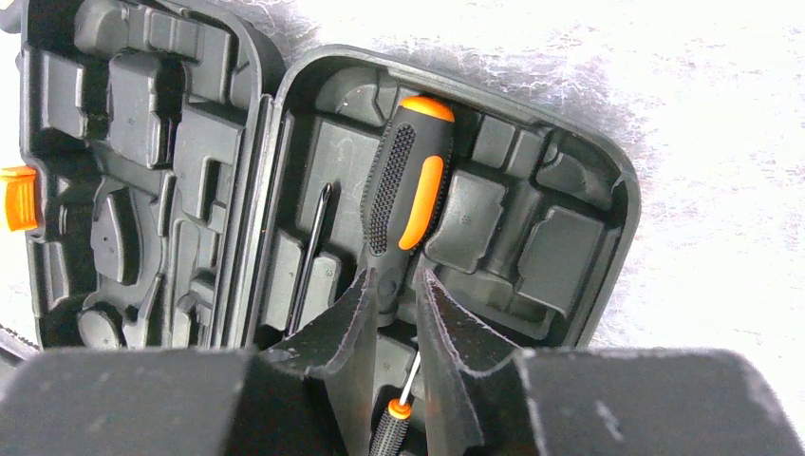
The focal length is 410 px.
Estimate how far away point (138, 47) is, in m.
0.21
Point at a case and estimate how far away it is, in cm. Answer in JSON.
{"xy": [188, 140], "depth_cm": 19.4}
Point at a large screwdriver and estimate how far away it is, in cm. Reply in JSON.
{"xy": [406, 182], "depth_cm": 15.8}
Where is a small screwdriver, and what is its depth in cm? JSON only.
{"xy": [389, 434], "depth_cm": 20.2}
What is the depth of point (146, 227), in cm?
24.3
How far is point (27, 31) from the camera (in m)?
0.20
